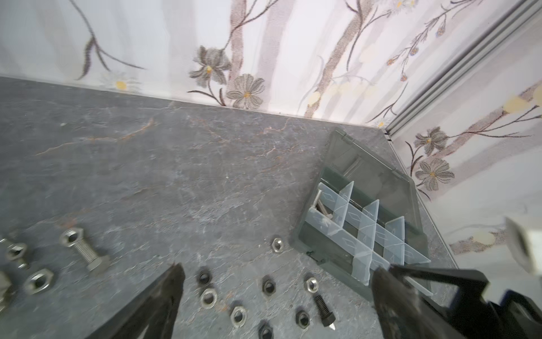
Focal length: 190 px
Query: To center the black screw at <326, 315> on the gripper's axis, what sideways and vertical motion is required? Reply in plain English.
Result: Lining the jaws up with the black screw at <326, 315> requires a translation of 3.4 inches to the right and 10.6 inches down.
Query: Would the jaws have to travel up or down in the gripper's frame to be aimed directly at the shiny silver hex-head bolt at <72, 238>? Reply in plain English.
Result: In the gripper's own frame, pointing straight at the shiny silver hex-head bolt at <72, 238> requires the gripper to move down.
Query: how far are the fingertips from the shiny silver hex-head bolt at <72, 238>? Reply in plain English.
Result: The shiny silver hex-head bolt at <72, 238> is located 13.5 inches from the end effector's fingertips.
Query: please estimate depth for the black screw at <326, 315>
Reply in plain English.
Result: The black screw at <326, 315> is at a depth of 12.7 inches.
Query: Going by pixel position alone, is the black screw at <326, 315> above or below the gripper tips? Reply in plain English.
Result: The black screw at <326, 315> appears below the gripper tips in the 2D image.
